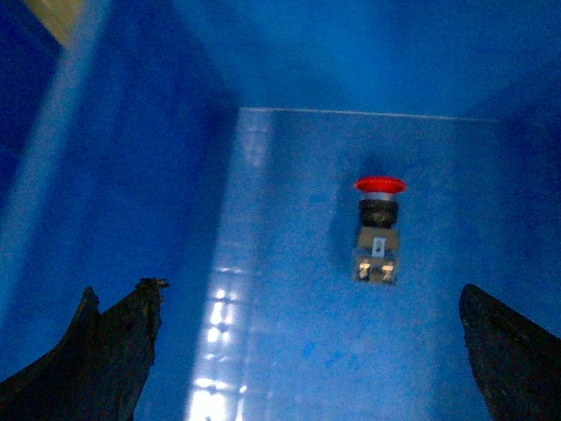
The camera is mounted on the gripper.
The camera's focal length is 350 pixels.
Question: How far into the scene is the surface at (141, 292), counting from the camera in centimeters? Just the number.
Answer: 9.0

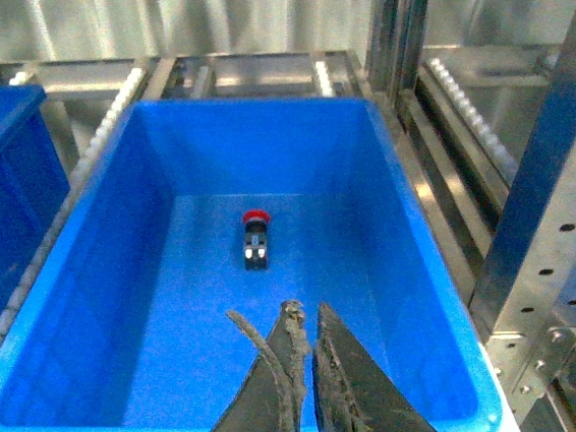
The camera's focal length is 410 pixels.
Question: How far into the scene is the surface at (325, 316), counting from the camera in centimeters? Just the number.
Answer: 9.1

